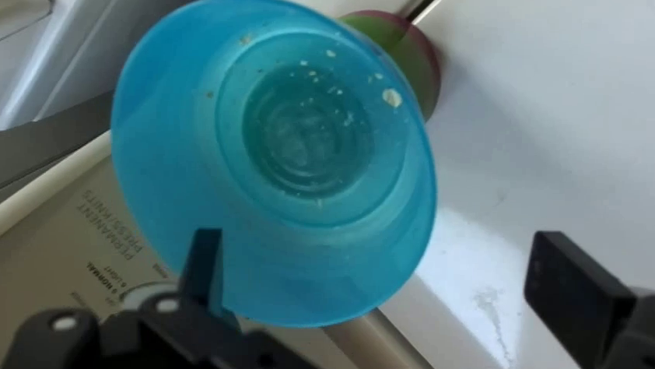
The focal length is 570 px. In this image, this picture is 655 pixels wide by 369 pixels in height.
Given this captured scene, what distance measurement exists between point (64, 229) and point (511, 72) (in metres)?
0.257

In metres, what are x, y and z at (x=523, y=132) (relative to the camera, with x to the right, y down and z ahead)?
(0.100, -0.027, 0.308)

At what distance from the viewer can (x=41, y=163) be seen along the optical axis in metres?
0.720

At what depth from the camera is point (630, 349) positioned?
9.9cm

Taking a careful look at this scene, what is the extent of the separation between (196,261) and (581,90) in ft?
0.750

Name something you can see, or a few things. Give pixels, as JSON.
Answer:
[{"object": "bowl", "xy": [307, 141]}, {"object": "cup", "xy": [397, 47]}]

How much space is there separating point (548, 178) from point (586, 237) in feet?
0.127

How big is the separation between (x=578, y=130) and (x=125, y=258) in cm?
25.4

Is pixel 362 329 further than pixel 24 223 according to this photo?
Yes

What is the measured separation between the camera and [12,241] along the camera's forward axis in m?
0.302

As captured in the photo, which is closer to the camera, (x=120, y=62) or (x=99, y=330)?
(x=99, y=330)

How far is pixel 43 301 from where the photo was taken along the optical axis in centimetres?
30.2

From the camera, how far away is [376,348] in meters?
0.391

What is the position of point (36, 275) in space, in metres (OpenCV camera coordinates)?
(-0.163, 0.051, 0.303)

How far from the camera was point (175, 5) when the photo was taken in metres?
0.483

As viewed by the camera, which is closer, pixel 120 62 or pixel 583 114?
pixel 583 114

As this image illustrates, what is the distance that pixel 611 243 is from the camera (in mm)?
316

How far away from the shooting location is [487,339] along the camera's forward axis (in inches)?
14.43
